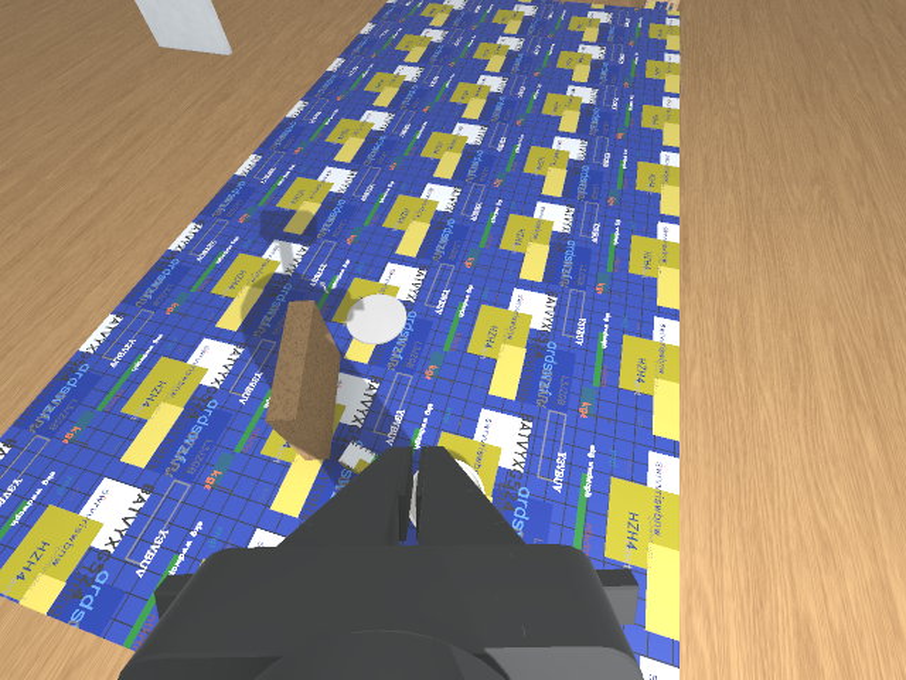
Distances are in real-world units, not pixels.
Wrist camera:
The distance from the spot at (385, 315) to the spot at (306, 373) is 193 mm.
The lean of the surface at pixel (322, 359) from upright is 0°.
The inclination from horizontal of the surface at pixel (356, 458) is 1°.
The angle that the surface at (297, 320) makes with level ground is 0°.
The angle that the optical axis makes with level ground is 57°.
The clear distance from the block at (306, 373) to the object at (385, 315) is 31 mm.
